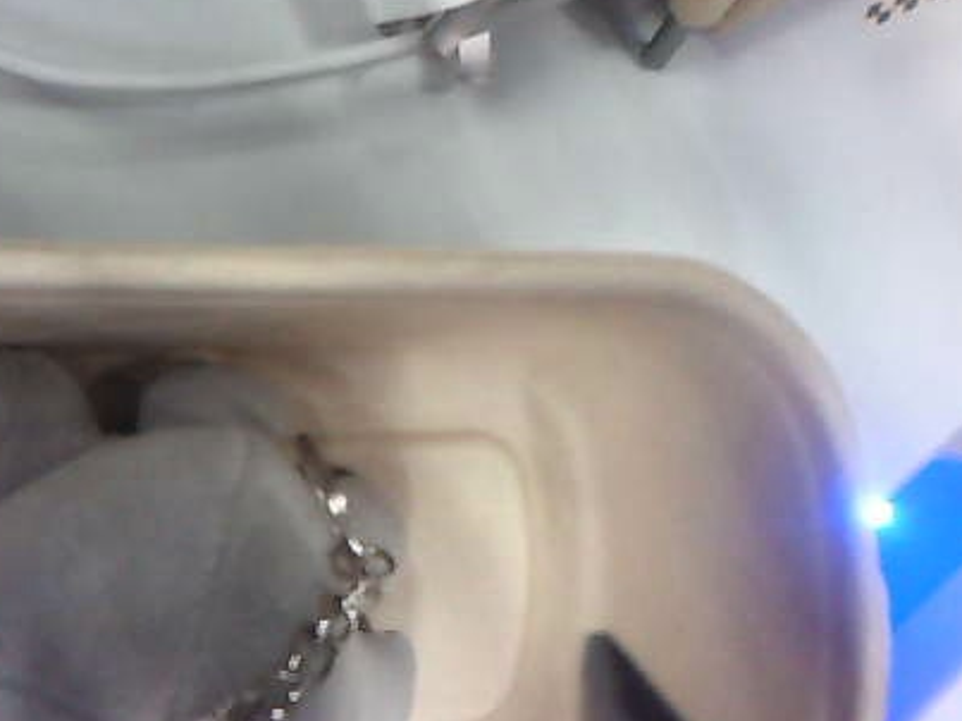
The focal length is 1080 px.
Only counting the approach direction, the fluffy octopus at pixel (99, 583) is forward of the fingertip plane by 0.019 meters.
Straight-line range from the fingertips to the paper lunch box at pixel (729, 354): 0.089 meters.
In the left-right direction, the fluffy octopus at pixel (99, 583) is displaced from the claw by 0.020 meters to the left.
